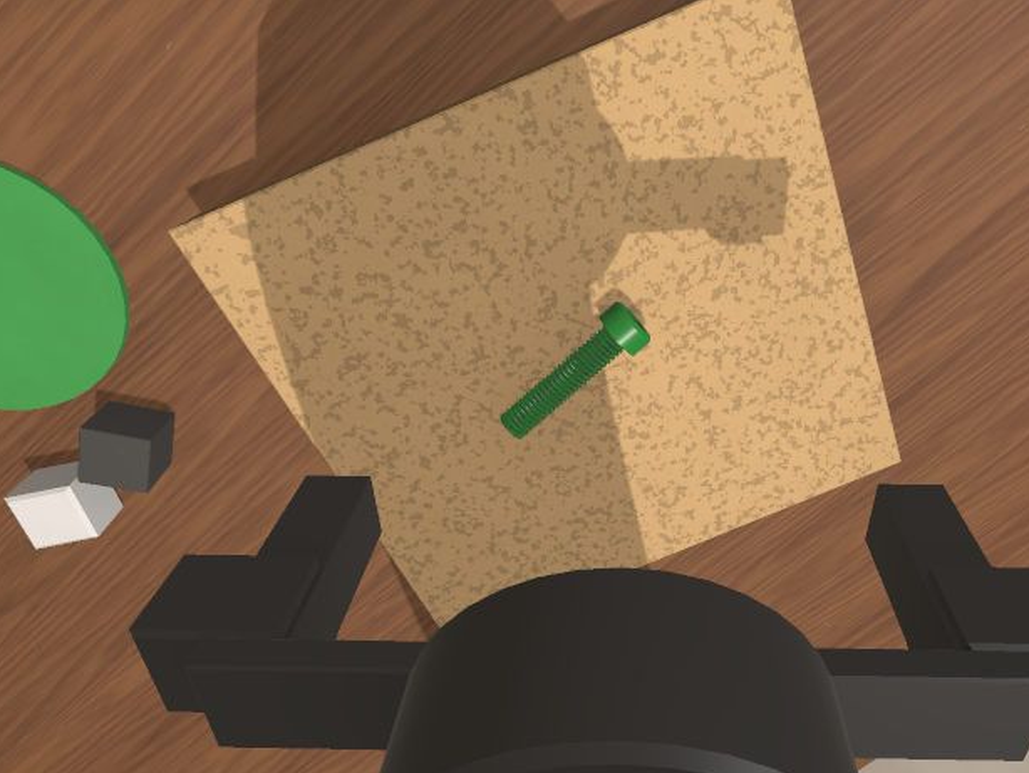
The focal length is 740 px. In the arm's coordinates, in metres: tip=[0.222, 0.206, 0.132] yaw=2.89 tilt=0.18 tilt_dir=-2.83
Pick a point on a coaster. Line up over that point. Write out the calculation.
Coaster: pixel (7, 287)
Going straight down, the gripper lands at: (575, 321)
Error right in the picture ≈ -0.198 m
Error up in the picture ≈ 0.010 m
Picture right, in the arm's axes = (cos(yaw), sin(yaw)) = (cos(2.89), sin(2.89)) = (-0.969, 0.249)
Picture up, in the arm's axes = (-sin(yaw), cos(yaw)) = (-0.249, -0.969)
Move = error right × picture right + error up × picture up = -0.198 × (-0.969, 0.249) + 0.010 × (-0.249, -0.969) = (0.189, -0.059) m
Target = tip + move = (0.222, 0.206) + (0.189, -0.059) = (0.411, 0.147) m
Distance to move = √(0.189² + (-0.059)²) = 0.198 m
Lined up before the move (within 0.02 m)? 0.198 ≥ 0.02, so no
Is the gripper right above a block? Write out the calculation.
Block: pixel (62, 507)
Going straight down, the gripper lands at: (575, 321)
Error right in the picture ≈ -0.193 m
Error up in the picture ≈ -0.069 m
Picture right, in the arm's axes = (cos(yaw), sin(yaw)) = (cos(2.89), sin(2.89)) = (-0.969, 0.249)
Picture up, in the arm's axes = (-sin(yaw), cos(yaw)) = (-0.249, -0.969)
Move = error right × picture right + error up × picture up = -0.193 × (-0.969, 0.249) + (-0.069) × (-0.249, -0.969) = (0.204, 0.019) m
Target = tip + move = (0.222, 0.206) + (0.204, 0.019) = (0.426, 0.225) m
Distance to move = √(0.204² + 0.019²) = 0.205 m
Lined up (within 0.02 m)? 0.205 ≥ 0.02, so no
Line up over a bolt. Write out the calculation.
Bolt: pixel (577, 369)
Going straight down, the gripper lands at: (575, 321)
Error right in the picture ≈ -0.001 m
Error up in the picture ≈ -0.014 m
Picture right, in the arm's axes = (cos(yaw), sin(yaw)) = (cos(2.89), sin(2.89)) = (-0.969, 0.249)
Picture up, in the arm's axes = (-sin(yaw), cos(yaw)) = (-0.249, -0.969)
Move = error right × picture right + error up × picture up = -0.001 × (-0.969, 0.249) + (-0.014) × (-0.249, -0.969) = (0.004, 0.013) m
Target = tip + move = (0.222, 0.206) + (0.004, 0.013) = (0.226, 0.219) m
Distance to move = √(0.004² + 0.013²) = 0.014 m
Lined up before the move (within 0.02 m)? 0.014 < 0.02, so yes
